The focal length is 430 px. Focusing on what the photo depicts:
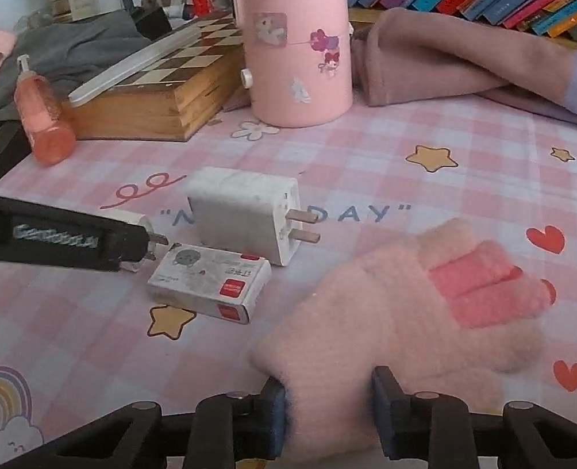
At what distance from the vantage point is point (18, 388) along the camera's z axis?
0.180 m

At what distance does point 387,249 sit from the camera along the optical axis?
0.636 feet

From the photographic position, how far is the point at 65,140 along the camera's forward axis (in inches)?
13.54

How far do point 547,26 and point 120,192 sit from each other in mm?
475

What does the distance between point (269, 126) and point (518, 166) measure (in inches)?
7.63

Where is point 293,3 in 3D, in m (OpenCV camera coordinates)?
(0.000, -0.160, 0.266)

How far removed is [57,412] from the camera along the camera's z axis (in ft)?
0.553

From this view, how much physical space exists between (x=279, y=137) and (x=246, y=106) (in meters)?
0.074

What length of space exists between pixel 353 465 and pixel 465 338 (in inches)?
2.77

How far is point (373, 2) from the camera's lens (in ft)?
1.536

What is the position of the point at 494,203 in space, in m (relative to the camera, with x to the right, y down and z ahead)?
(0.124, -0.021, 0.240)

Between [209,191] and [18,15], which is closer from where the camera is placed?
[209,191]

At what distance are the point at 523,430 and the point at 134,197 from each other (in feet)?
0.908

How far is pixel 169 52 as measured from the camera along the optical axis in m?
0.395

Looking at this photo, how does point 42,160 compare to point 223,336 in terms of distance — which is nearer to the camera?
point 223,336

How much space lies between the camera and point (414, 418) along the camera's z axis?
89mm

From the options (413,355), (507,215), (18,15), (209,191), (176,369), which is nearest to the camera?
(413,355)

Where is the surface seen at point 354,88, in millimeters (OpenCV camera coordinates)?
(58, -134, 373)

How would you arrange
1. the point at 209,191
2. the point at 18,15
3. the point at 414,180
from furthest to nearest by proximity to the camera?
the point at 18,15
the point at 414,180
the point at 209,191

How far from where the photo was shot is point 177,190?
287 mm

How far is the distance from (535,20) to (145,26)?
49.2 centimetres

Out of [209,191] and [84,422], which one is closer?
[84,422]

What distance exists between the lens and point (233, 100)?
1.235 ft
